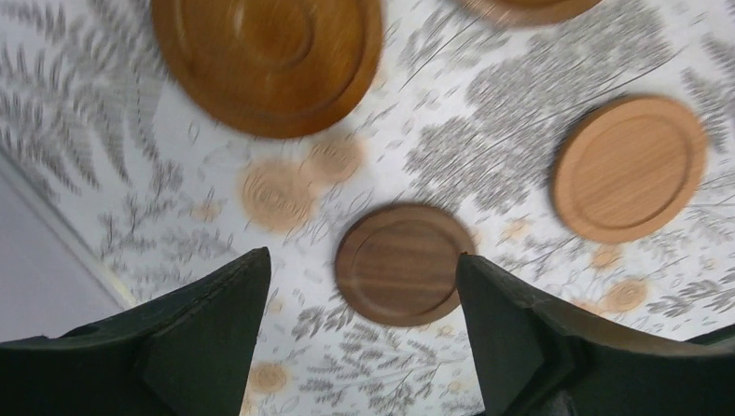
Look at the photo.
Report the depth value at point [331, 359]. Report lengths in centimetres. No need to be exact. 28
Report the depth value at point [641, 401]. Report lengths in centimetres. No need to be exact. 5
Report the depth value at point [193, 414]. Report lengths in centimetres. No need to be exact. 9
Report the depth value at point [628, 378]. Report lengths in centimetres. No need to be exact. 5
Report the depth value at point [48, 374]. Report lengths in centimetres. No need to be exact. 5
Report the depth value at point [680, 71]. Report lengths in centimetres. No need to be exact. 22
